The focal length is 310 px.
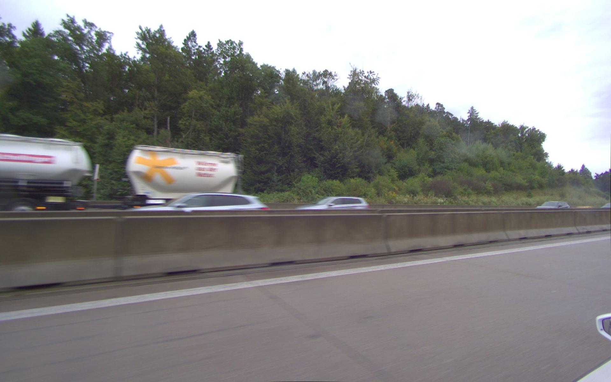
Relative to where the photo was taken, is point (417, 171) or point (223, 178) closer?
point (223, 178)

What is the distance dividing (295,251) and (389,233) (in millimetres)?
2828

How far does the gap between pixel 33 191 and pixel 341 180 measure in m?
41.6

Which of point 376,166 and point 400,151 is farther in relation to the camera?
point 400,151

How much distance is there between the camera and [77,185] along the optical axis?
14.2 meters

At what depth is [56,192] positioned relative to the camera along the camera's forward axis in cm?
1393

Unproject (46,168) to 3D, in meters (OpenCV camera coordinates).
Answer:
(-11.27, -1.02, 13.51)

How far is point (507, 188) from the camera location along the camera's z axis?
204ft

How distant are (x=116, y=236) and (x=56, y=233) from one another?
82 cm

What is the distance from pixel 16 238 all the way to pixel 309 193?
35.5 m

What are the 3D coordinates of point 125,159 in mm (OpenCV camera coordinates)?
(-9017, -1627, 15462)

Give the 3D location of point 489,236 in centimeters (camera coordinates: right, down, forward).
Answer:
(625, 141, 1079)

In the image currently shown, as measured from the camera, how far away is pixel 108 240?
5270 mm

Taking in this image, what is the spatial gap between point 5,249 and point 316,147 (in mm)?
63580

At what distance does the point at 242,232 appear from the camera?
20.9ft

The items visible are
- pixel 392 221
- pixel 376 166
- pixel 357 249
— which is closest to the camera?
pixel 357 249

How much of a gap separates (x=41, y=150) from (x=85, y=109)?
42.1m

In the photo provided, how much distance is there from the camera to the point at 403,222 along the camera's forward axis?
8646mm

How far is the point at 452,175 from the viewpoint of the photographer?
185ft

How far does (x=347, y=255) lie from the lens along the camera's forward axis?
754 centimetres

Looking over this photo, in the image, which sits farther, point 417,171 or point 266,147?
point 417,171

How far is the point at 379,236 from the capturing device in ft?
26.7

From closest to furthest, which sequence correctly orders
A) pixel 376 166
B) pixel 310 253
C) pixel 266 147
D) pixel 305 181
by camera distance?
pixel 310 253, pixel 305 181, pixel 266 147, pixel 376 166
